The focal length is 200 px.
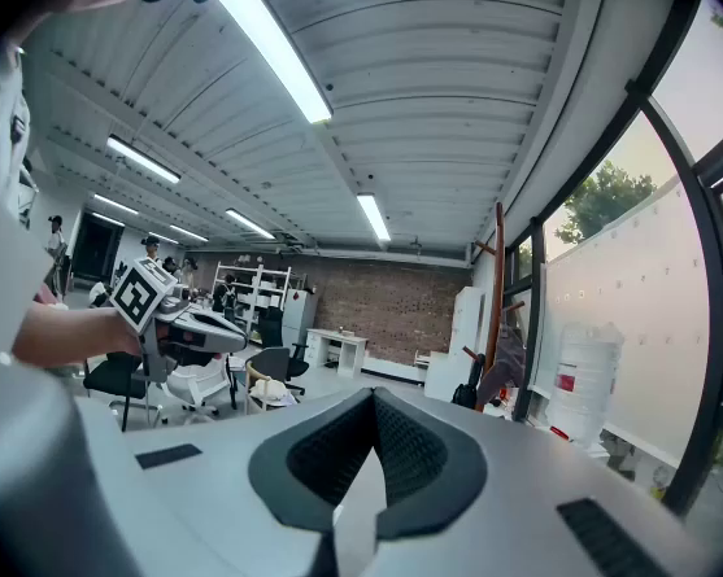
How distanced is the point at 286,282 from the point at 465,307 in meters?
3.659

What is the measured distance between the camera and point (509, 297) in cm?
237.0

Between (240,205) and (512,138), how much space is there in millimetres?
3975

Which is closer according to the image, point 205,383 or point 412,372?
point 205,383

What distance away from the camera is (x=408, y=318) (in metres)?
3.955

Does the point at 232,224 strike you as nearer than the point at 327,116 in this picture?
No

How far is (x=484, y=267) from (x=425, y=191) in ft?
5.229

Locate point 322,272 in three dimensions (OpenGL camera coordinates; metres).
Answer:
(-0.945, 0.379, -4.731)

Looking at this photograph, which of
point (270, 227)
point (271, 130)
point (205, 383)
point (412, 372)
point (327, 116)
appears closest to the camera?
point (327, 116)

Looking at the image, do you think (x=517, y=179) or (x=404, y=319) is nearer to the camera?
(x=517, y=179)

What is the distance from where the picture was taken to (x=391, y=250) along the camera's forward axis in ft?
13.930

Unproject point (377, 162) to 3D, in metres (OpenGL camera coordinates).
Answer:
(0.157, 1.414, -1.994)

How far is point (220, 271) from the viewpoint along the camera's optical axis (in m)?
5.281

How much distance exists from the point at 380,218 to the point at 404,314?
217.2 cm

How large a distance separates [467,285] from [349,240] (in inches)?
107.92

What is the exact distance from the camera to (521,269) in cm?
217.2

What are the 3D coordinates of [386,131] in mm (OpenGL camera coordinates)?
(206, 1460, -1542)

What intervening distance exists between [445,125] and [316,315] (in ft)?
14.004

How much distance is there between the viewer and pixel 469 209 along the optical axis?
2.441 metres

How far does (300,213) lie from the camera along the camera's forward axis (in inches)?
140.86

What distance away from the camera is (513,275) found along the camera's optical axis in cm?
239.7

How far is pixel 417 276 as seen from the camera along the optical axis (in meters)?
4.041

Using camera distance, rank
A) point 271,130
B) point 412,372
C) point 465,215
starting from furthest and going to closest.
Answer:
point 412,372 → point 465,215 → point 271,130
